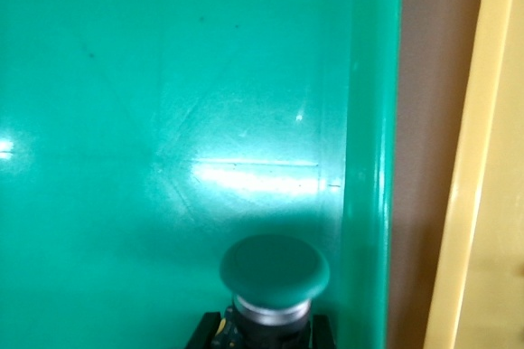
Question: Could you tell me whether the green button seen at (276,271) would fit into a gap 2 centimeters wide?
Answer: no

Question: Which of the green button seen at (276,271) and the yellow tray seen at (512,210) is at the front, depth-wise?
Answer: Going with the green button.

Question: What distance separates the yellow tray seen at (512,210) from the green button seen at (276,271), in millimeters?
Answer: Looks like 142 millimeters.

